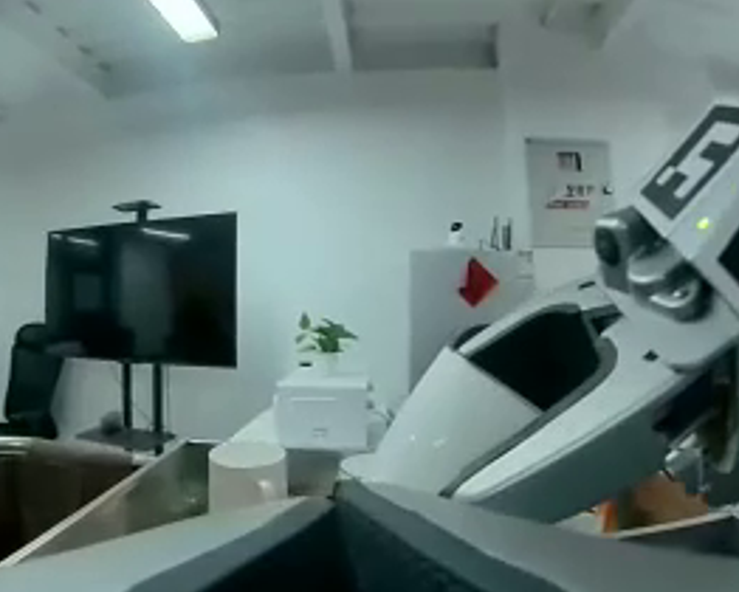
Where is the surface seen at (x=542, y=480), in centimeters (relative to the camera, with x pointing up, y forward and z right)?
(-6.0, 13.0, 5.7)

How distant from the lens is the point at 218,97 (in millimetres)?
2401

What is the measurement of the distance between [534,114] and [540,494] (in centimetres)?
238.1

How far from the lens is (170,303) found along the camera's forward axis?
6.084 feet

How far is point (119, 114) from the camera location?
243.8 centimetres

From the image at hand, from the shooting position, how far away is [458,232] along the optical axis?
1.87m

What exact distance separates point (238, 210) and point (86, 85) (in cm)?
140.0

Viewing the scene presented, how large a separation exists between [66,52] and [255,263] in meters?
1.80

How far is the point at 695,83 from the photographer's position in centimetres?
227.0

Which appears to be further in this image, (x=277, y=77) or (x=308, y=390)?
(x=277, y=77)

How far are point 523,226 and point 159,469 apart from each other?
2.04 meters

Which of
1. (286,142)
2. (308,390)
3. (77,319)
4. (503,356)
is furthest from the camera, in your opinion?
(286,142)

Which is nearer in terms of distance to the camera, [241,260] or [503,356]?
[503,356]

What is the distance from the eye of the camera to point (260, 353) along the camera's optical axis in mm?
2306

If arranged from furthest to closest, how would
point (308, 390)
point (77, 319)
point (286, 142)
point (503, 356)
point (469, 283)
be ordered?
point (286, 142) → point (77, 319) → point (469, 283) → point (308, 390) → point (503, 356)

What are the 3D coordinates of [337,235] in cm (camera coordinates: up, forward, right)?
(33.5, 231.0, -17.6)

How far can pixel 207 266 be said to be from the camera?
71.73 inches

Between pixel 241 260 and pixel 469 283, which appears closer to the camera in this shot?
pixel 469 283

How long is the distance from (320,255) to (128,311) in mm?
1051

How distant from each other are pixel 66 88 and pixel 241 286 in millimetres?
2091

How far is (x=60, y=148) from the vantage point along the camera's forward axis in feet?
8.05

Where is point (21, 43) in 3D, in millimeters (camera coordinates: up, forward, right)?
(1421, 1700, -1925)

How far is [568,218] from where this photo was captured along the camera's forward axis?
6.812 ft
